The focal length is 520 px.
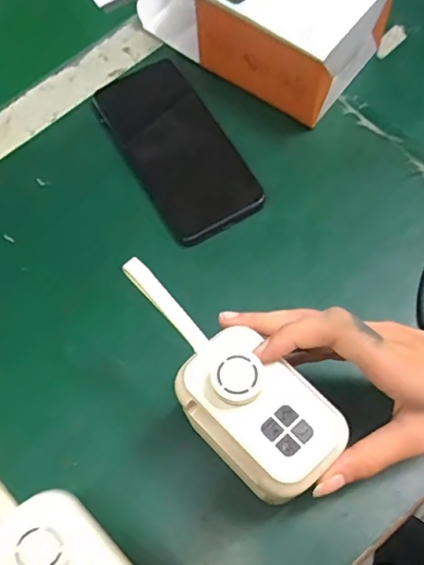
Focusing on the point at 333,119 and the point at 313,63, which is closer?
the point at 313,63

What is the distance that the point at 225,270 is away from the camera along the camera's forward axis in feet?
1.31

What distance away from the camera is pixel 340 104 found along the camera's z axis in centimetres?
44.6

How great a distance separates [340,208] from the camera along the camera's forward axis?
16.26 inches

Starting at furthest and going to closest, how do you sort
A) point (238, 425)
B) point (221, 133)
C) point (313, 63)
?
1. point (221, 133)
2. point (313, 63)
3. point (238, 425)

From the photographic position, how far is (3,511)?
0.23m

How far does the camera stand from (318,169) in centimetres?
42.0

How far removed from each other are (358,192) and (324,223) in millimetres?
35

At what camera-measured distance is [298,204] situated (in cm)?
41.3

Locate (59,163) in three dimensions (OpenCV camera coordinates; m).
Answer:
(-0.118, -0.089, 0.435)

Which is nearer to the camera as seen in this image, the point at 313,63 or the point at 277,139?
the point at 313,63

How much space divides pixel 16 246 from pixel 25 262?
14mm

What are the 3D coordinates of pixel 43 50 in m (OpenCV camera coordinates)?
(-0.202, -0.272, 0.704)

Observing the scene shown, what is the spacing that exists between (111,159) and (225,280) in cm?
13.1

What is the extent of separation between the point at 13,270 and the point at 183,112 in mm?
178

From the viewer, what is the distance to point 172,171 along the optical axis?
426mm

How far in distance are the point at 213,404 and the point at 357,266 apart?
0.20m

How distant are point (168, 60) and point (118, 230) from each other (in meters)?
0.15

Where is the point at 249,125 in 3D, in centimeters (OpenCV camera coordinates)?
(3.0, -11.8, 43.4)

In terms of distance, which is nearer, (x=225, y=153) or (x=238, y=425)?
(x=238, y=425)

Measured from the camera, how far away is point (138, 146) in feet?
1.43

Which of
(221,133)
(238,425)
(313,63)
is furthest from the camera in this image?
(221,133)

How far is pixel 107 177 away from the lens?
0.42 m
